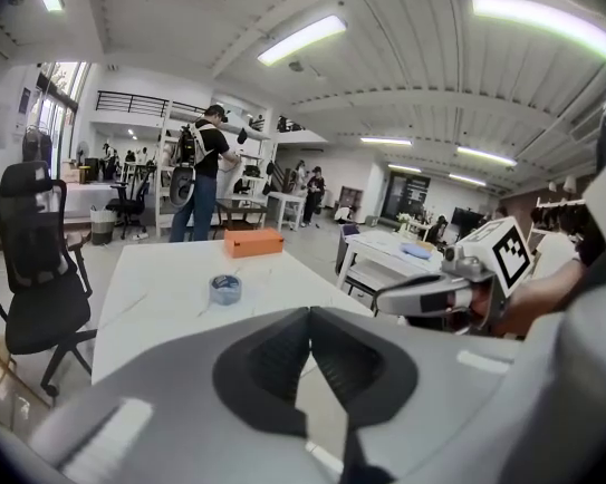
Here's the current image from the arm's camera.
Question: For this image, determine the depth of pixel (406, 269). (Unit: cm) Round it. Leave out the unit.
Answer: 90

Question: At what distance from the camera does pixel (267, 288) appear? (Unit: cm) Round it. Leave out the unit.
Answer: 54

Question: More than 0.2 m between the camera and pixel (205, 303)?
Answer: Yes

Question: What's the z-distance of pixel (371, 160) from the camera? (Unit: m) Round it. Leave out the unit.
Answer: 4.67

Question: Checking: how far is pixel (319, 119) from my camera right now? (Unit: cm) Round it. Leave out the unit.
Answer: 375

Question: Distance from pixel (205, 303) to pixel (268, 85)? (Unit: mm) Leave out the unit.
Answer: 3852

